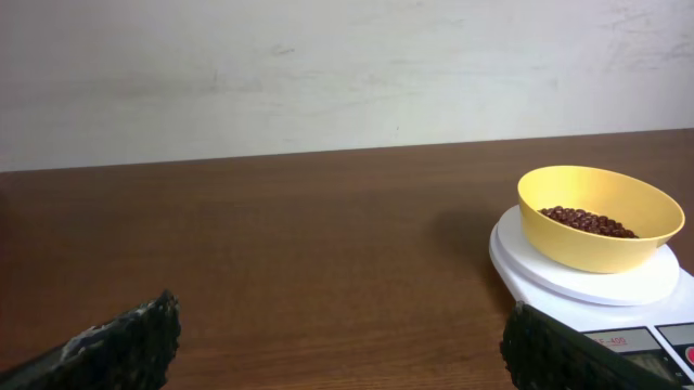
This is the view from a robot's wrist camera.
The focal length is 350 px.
> What is the distance between the camera and pixel (311,216), in centimeters?
Its depth is about 44.8 cm.
> Estimate the camera's range to pixel (468,254). (Unit: centimeters)
Looks like 37.2 cm.
> I want to know how far pixel (676,286) is from the camera. (Unit: centimeters)
The depth is 28.3 cm.
> Which one's further back, pixel (180,79) or pixel (414,144)?
That would be pixel (414,144).
